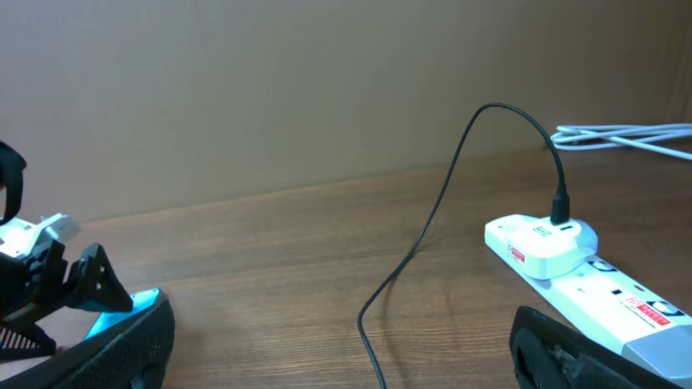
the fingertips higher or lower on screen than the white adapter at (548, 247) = lower
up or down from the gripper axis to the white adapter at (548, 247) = down
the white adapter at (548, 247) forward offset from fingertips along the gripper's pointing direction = 0.175 m
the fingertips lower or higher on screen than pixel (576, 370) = higher
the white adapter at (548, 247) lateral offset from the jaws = right by 0.171 m
